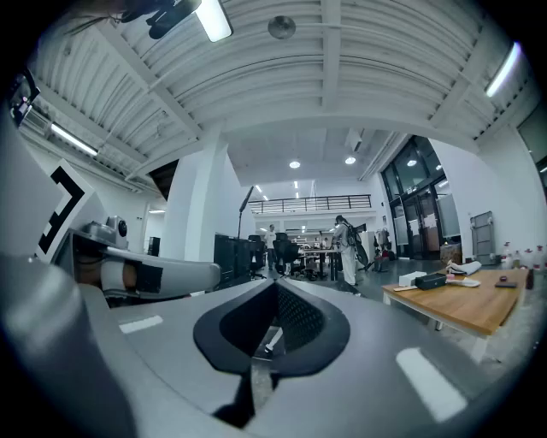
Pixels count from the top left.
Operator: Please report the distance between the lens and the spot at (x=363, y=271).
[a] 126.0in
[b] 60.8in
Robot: a
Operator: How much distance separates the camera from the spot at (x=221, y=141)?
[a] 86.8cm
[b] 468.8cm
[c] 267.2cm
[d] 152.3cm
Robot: d
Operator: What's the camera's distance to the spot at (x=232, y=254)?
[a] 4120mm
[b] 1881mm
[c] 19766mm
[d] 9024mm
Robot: b
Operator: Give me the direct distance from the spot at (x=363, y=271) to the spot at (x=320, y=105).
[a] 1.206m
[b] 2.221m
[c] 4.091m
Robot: c
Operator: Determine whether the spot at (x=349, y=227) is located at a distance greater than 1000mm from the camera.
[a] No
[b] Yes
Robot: b
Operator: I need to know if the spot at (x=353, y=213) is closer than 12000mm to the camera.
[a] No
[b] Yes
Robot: b
